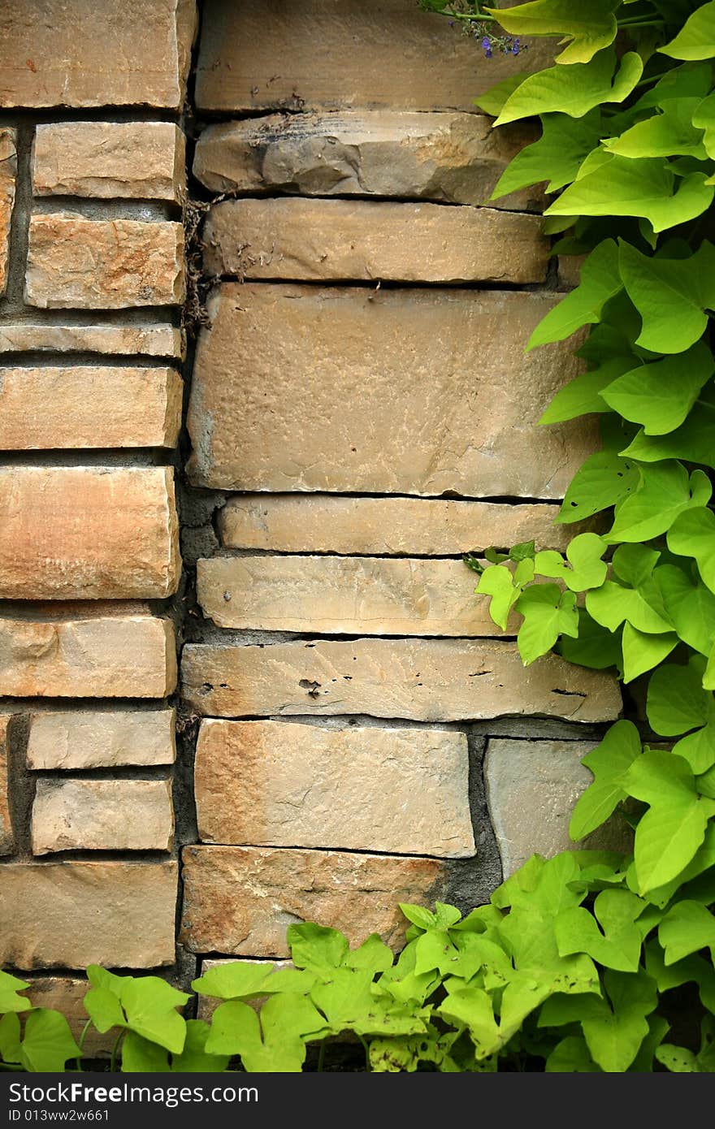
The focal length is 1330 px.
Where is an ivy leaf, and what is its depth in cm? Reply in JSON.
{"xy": [637, 191], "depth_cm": 113.2}
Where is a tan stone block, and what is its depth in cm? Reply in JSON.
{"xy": [392, 680], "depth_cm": 124.6}
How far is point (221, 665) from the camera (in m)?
1.255
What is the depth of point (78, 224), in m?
1.190
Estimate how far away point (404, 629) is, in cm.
124.7
